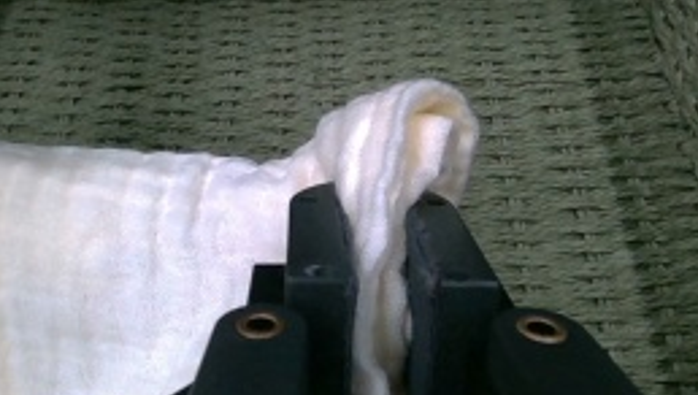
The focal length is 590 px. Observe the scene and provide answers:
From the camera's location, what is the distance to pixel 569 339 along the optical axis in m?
0.070

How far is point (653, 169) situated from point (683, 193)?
16 millimetres

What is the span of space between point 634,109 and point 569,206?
6.4 cm

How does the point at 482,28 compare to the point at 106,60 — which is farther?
the point at 482,28

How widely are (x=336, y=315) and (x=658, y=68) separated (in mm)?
276

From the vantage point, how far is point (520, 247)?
0.252 m

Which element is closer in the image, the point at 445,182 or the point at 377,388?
the point at 377,388

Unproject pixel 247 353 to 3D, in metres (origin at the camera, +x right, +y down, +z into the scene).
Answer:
(-0.011, 0.017, 0.065)

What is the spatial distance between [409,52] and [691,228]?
14.7 cm

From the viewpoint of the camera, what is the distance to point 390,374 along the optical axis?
0.088 meters

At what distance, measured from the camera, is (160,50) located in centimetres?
28.6

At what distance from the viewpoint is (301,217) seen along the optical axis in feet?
0.300

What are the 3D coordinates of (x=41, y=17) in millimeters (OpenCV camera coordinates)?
(-159, -93, 290)

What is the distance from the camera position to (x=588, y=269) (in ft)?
0.820

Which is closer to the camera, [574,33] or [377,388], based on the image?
[377,388]

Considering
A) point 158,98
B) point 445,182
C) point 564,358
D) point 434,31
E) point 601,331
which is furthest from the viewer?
point 434,31

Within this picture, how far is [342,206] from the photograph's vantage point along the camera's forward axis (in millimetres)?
98

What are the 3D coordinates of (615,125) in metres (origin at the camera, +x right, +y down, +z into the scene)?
(0.123, -0.033, 0.281)

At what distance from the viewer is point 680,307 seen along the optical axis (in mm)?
245

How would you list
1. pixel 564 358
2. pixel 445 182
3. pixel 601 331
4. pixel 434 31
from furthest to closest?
pixel 434 31 → pixel 601 331 → pixel 445 182 → pixel 564 358

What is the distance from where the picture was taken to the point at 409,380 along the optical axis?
87mm

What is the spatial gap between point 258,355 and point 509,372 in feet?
0.091

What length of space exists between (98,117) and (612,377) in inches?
10.10
